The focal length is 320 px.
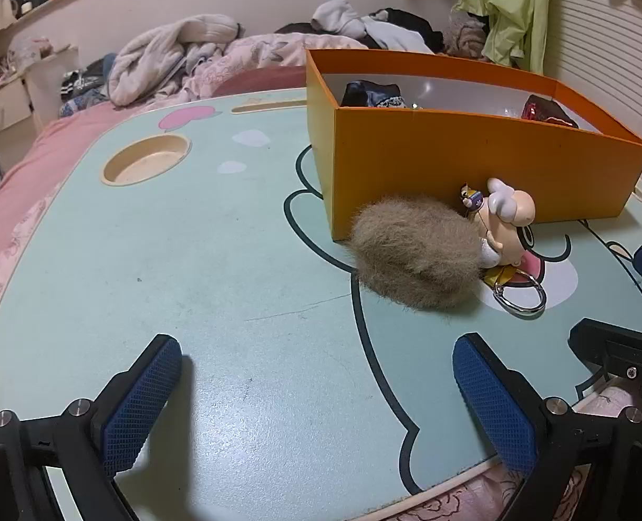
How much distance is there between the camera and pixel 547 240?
15.7cm

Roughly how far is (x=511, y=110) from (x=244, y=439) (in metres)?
0.306

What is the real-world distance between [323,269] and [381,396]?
62 millimetres

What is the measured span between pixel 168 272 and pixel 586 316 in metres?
0.209

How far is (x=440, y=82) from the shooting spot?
0.216 m

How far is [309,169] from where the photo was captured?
0.202m

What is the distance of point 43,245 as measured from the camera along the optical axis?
15.6 centimetres

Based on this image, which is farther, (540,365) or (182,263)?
(182,263)

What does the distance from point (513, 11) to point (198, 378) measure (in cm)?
113.6

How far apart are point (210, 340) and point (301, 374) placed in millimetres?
39

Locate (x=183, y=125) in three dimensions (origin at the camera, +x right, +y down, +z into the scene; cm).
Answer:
(-12.6, -12.2, 25.9)

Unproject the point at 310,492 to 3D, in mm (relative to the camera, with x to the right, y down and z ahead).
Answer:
(-3, 72, 82)

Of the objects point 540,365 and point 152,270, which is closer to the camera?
point 540,365

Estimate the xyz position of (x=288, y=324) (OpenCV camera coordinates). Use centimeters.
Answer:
(-1.3, 2.5, 12.5)

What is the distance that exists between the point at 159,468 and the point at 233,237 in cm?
11.3

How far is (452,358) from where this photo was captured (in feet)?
0.372

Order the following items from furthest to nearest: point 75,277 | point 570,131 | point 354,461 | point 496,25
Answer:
point 496,25 > point 75,277 > point 570,131 > point 354,461

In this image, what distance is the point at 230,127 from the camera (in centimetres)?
25.0

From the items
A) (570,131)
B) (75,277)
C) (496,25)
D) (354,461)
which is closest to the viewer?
(354,461)

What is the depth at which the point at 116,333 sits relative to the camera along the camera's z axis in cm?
11.9

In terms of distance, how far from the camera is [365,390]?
0.350 ft

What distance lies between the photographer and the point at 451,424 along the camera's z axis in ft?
0.314
